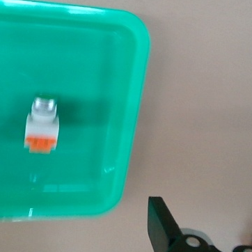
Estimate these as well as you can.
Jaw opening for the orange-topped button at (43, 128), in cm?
3.7 centimeters
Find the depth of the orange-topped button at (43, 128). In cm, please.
29.7 centimeters
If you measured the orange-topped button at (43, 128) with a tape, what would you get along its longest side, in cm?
6.4 centimeters
